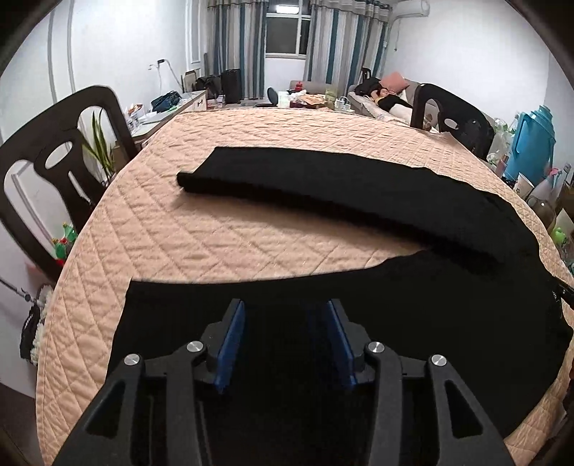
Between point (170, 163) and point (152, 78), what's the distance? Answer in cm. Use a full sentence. Point (170, 163) and point (152, 78) are 231.1 cm apart.
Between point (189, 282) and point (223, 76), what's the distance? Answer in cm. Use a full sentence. Point (189, 282) and point (223, 76) are 402.1 cm apart.
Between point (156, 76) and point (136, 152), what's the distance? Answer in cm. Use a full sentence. Point (156, 76) and point (136, 152) are 211.2 cm apart.
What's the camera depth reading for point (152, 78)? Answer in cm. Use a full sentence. From the viewpoint of this photo, point (152, 78) is 145.7 cm away.
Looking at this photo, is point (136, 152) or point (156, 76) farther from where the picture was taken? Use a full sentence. Between point (136, 152) and point (156, 76), the greater distance from the camera belongs to point (156, 76).
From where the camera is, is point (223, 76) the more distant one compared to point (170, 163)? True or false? true
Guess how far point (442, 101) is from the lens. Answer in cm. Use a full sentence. Point (442, 101) has a depth from the camera of 46.8 cm.
